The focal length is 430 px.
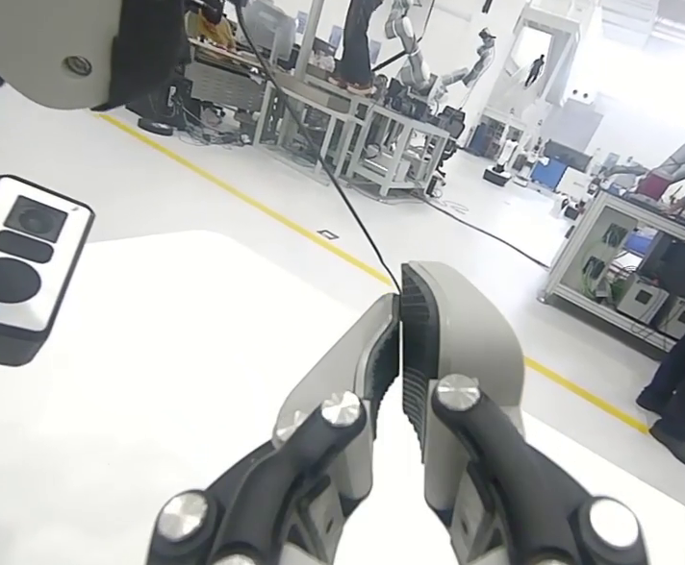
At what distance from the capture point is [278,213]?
2994 millimetres

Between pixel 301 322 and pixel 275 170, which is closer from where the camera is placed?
pixel 301 322

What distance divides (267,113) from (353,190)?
1.128m

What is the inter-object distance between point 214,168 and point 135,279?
3055 mm

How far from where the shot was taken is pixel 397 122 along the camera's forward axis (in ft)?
13.692

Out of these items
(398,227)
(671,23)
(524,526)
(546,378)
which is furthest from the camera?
(671,23)

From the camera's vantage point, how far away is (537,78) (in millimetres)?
5713

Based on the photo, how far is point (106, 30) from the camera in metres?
0.109

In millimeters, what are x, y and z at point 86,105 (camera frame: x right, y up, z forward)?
(-64, 45, 120)

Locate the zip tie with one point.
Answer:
(363,229)

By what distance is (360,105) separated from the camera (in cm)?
415.0

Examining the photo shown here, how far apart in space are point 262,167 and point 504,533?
13.205 feet

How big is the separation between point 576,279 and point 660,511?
9.458 feet

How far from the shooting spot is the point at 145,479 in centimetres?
34.7

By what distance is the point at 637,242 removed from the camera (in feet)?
9.918

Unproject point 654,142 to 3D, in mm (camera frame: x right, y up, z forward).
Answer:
(4354, 1943, 5417)

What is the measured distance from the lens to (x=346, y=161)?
4.329m

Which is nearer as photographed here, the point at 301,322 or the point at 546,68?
the point at 301,322
